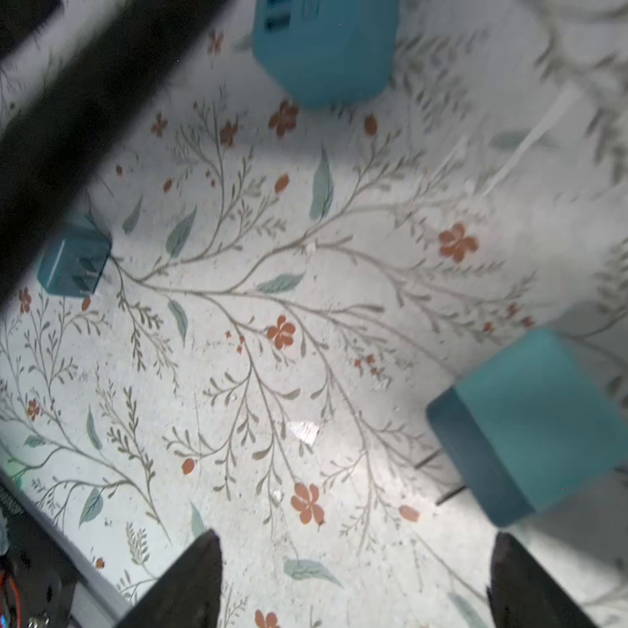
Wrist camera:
Since the blue square socket block at [321, 44] won't move, the two-tone teal charger at [531, 432] must go to the left in the image to meet it.
Toward the two-tone teal charger at [531, 432], the blue square socket block at [321, 44] must move in the image in this vertical direction: down.
